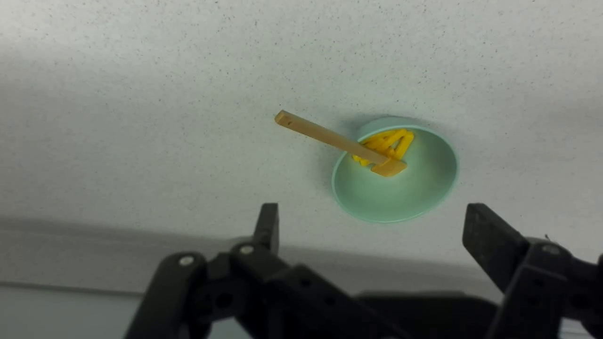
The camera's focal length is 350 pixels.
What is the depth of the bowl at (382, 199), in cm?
50.5
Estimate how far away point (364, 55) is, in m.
0.440
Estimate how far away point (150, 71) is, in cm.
45.0
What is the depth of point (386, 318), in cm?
8.0
